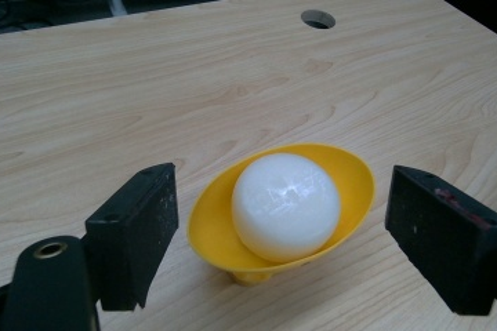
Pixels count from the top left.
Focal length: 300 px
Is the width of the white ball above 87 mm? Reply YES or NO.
NO
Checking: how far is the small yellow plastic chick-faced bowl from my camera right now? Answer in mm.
180 mm
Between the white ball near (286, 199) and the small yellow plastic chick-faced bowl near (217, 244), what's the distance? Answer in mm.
50 mm
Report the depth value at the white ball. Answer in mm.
173 mm
